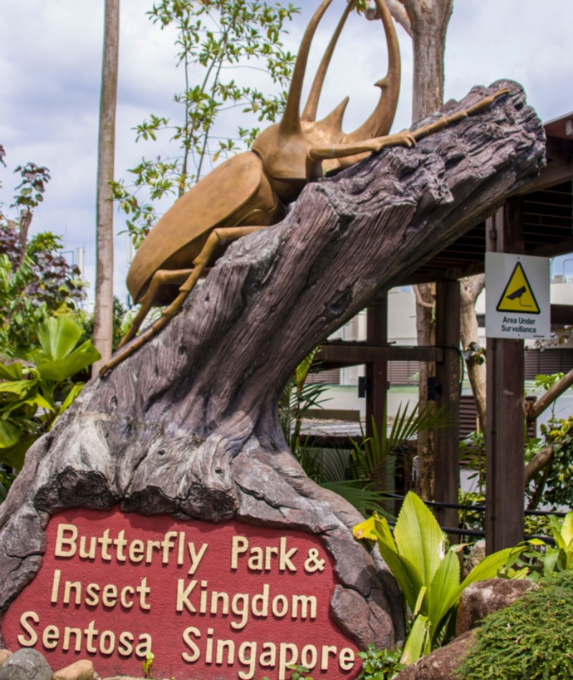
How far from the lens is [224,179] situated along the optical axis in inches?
157

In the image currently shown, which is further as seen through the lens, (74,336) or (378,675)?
(74,336)

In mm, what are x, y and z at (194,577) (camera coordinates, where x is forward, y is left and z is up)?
(3580, 479, -1235)

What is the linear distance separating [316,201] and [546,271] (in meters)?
1.90

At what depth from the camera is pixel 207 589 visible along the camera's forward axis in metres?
3.56

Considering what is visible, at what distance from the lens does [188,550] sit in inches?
141

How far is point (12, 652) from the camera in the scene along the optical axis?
3.55 metres

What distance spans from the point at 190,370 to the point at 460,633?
193 cm

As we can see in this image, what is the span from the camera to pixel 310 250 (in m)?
3.61

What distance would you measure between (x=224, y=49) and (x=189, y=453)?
5837 mm

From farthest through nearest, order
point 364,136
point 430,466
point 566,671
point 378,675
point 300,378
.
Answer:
point 430,466, point 300,378, point 364,136, point 378,675, point 566,671

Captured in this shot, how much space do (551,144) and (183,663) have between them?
372 centimetres

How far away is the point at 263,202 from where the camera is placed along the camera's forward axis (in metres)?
3.99

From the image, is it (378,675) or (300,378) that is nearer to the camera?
(378,675)

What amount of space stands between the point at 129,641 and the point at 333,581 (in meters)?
1.10

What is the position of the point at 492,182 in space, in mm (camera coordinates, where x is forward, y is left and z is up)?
(3902, -1168, 891)

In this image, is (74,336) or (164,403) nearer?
(164,403)

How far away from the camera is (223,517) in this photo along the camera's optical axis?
3576mm

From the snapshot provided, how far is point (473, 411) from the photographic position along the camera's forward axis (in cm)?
1579

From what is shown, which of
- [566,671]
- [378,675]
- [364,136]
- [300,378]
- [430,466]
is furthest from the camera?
[430,466]

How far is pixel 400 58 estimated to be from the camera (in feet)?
12.5

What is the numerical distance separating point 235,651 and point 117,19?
738 centimetres

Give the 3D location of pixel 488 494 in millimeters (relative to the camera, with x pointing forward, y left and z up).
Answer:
(4520, -1324, -1014)
